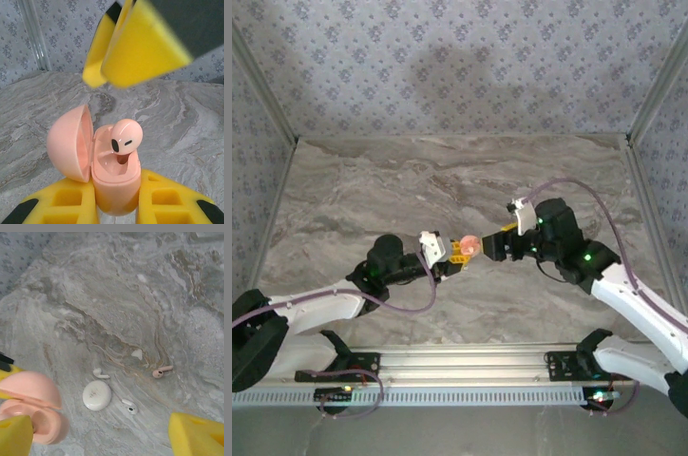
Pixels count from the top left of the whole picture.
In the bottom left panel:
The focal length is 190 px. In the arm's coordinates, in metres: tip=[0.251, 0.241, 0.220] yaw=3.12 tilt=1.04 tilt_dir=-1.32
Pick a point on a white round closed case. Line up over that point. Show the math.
White round closed case: at (97, 395)
Going straight down, the gripper lands at: (165, 448)
Gap right in the picture ≈ -0.089 m
Gap up in the picture ≈ 0.080 m
Picture right, in the arm's axes = (cos(yaw), sin(yaw)) = (cos(3.12), sin(3.12)) = (-1.000, 0.022)
Picture up, in the arm's axes = (-sin(yaw), cos(yaw)) = (-0.022, -1.000)
Move = gap right × picture right + gap up × picture up = -0.089 × (-1.000, 0.022) + 0.080 × (-0.022, -1.000) = (0.087, -0.082) m
Goal = tip + move = (0.251, 0.241) + (0.087, -0.082) = (0.338, 0.159) m
Length of the move = √(0.087² + (-0.082)²) = 0.120 m
Lined up already (within 0.02 m)? 0.120 ≥ 0.02, so no
